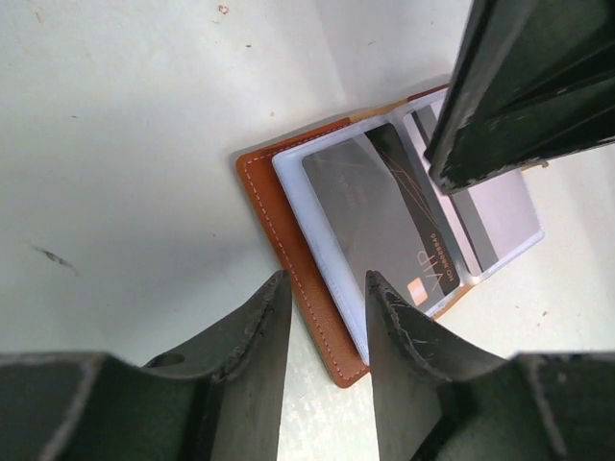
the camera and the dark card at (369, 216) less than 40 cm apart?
yep
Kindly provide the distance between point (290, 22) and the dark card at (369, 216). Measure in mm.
94 mm
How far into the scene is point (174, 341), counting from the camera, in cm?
14.8 cm
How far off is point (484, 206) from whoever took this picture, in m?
0.203 m
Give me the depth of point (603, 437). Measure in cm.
2.9 cm
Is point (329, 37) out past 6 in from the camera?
yep
